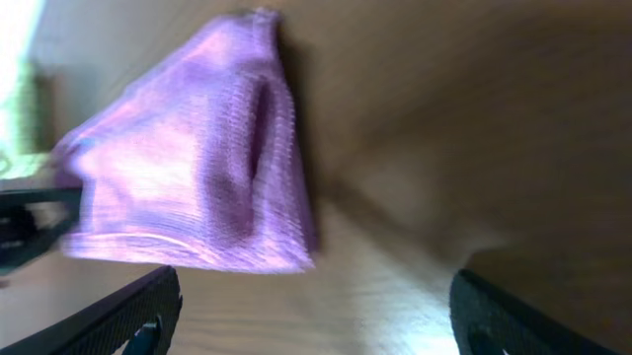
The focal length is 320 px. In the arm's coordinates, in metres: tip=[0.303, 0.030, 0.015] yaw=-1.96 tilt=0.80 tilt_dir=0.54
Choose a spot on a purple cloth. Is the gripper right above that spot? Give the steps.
Purple cloth: at (183, 159)
Going straight down, the gripper lands at: (364, 271)
Error right in the image ≈ -0.099 m
Error up in the image ≈ 0.045 m
Image right, in the arm's axes = (cos(yaw), sin(yaw)) = (cos(-1.96), sin(-1.96)) = (-0.379, -0.925)
Image up, in the arm's axes = (-sin(yaw), cos(yaw)) = (0.925, -0.379)
Move = error right × image right + error up × image up = -0.099 × (-0.379, -0.925) + 0.045 × (0.925, -0.379) = (0.079, 0.075) m
Target = tip + move = (0.303, 0.030) + (0.079, 0.075) = (0.382, 0.105) m
Length of the move = √(0.079² + 0.075²) = 0.109 m
Lined up (within 0.02 m)? 0.109 ≥ 0.02, so no
